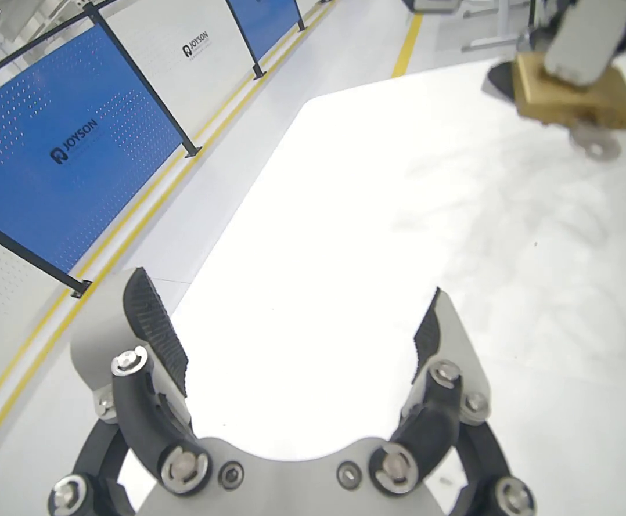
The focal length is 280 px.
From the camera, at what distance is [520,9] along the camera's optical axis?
1949 millimetres

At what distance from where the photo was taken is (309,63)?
289.0 cm

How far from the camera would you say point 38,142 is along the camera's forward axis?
1.52m

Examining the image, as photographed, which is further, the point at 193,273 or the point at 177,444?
the point at 193,273

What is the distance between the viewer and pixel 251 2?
9.767 feet

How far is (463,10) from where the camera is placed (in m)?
2.42

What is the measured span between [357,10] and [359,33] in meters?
0.92

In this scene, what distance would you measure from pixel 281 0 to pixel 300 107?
7.078ft

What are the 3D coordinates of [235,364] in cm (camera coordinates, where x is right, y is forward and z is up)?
(-8.9, 30.6, -12.2)

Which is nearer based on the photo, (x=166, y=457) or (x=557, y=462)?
(x=166, y=457)

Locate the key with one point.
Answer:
[593, 143]

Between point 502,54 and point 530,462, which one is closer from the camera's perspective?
point 530,462

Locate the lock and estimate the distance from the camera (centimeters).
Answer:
(575, 100), 11.8 centimeters

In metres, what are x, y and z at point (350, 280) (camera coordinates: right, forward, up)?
(0.044, 0.327, -0.027)

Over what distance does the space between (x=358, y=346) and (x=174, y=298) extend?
1.37m

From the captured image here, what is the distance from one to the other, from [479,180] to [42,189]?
220.6 cm

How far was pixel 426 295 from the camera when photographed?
28.4cm

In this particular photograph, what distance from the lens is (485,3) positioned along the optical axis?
2354 millimetres

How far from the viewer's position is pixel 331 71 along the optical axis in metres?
2.56
